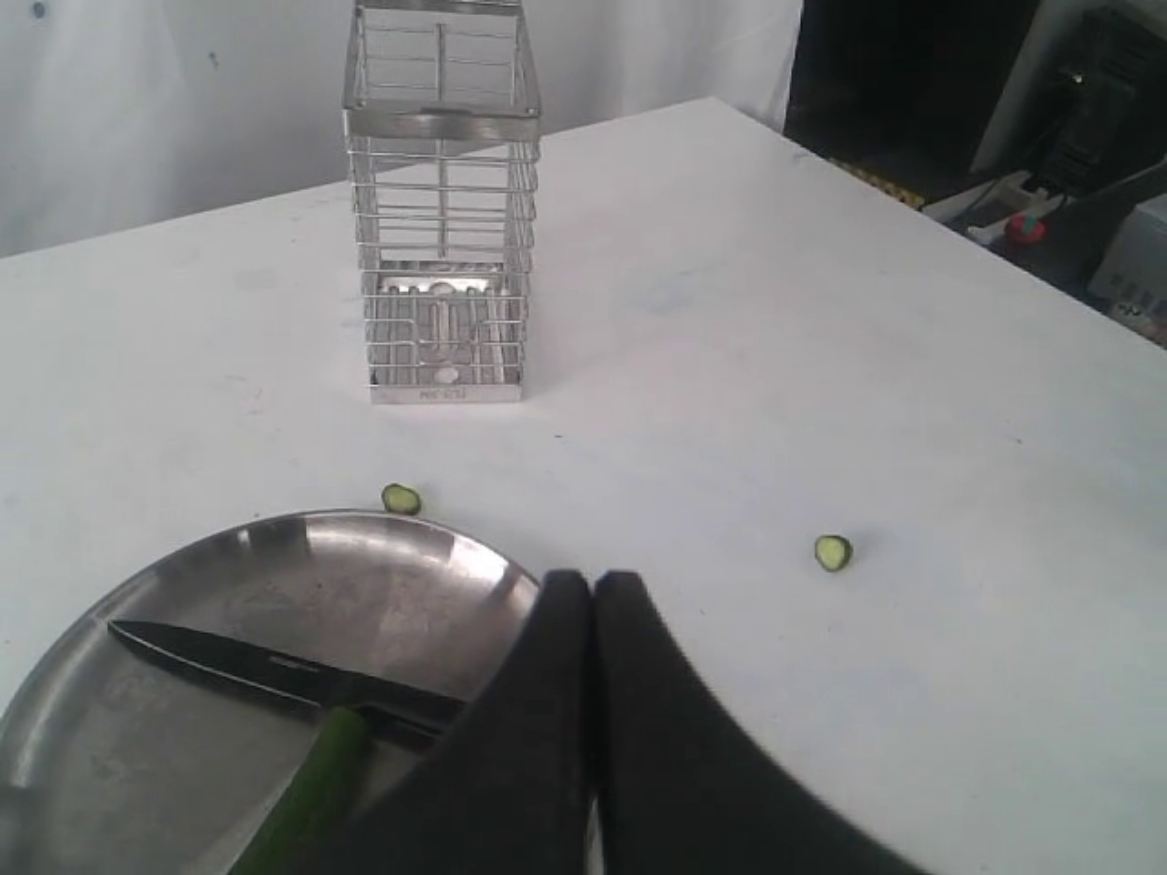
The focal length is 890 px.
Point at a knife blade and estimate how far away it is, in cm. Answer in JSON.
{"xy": [403, 711], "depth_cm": 41.6}
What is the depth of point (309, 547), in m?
0.48
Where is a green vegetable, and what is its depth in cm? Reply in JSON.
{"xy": [318, 797], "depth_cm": 38.1}
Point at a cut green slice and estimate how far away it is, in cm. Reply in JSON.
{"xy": [832, 547], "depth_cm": 50.7}
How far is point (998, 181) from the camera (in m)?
2.33
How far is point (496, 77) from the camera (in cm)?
57.9
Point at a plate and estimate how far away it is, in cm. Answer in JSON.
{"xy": [135, 770], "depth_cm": 38.6}
